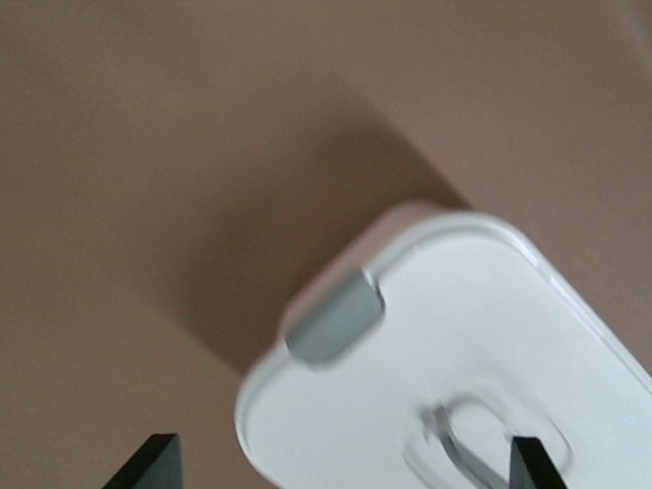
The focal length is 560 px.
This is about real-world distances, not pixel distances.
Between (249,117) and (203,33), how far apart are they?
0.068 m

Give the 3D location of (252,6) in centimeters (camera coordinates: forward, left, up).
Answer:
(42.4, 5.4, 17.7)

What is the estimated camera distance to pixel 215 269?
49.0 centimetres

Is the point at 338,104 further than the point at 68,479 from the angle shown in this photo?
No

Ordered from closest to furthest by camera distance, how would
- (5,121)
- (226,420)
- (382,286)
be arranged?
1. (382,286)
2. (5,121)
3. (226,420)

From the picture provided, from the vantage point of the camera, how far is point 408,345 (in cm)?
35.1

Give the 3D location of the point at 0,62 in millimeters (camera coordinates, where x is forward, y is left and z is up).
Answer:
(432, 236, 133)

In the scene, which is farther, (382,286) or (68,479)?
(68,479)

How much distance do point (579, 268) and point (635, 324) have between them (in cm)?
9.3

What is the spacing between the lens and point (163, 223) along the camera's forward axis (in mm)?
476

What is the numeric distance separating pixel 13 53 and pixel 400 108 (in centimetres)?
29.0

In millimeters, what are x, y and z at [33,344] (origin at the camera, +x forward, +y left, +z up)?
(507, 253, -87)

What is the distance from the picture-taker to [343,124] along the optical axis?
45.4 cm

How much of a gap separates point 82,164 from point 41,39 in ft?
0.305

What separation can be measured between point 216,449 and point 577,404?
345mm

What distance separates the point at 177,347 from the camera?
0.513 meters

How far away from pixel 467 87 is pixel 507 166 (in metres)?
0.077

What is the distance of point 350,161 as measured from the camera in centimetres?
46.4

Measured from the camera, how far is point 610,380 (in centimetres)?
36.8

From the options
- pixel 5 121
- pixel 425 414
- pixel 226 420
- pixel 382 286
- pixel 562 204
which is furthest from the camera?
pixel 226 420

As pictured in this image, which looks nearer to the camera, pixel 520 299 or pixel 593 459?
pixel 520 299

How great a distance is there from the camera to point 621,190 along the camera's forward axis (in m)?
0.479

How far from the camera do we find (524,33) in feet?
1.428
